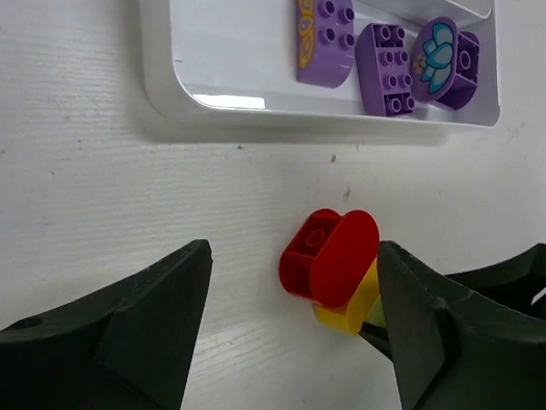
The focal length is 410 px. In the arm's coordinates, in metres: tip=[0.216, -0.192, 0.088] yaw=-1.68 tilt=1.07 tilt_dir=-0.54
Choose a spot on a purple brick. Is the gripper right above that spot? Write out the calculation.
Purple brick: at (326, 14)
Spot straight below the gripper: (205, 239)
Gap right in the image ≈ 0.060 m
Gap up in the image ≈ 0.130 m
Image right, in the arm's axes = (cos(yaw), sin(yaw)) = (cos(-1.68), sin(-1.68)) = (-0.109, -0.994)
Image up, in the arm's axes = (-sin(yaw), cos(yaw)) = (0.994, -0.109)
Move = gap right × image right + gap up × image up = 0.060 × (-0.109, -0.994) + 0.130 × (0.994, -0.109) = (0.123, -0.074) m
Goal = tip + move = (0.216, -0.192) + (0.123, -0.074) = (0.339, -0.266) m
Distance to move = √(0.123² + (-0.074)²) = 0.144 m
Lined up (within 0.02 m)? 0.144 ≥ 0.02, so no
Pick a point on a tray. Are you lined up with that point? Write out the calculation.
Tray: at (216, 8)
Spot straight below the gripper: (205, 239)
Gap right in the image ≈ 0.002 m
Gap up in the image ≈ 0.125 m
Image right, in the arm's axes = (cos(yaw), sin(yaw)) = (cos(-1.68), sin(-1.68)) = (-0.109, -0.994)
Image up, in the arm's axes = (-sin(yaw), cos(yaw)) = (0.994, -0.109)
Move = gap right × image right + gap up × image up = 0.002 × (-0.109, -0.994) + 0.125 × (0.994, -0.109) = (0.124, -0.016) m
Goal = tip + move = (0.216, -0.192) + (0.124, -0.016) = (0.340, -0.208) m
Distance to move = √(0.124² + (-0.016)²) = 0.125 m
Lined up (within 0.02 m)? 0.125 ≥ 0.02, so no
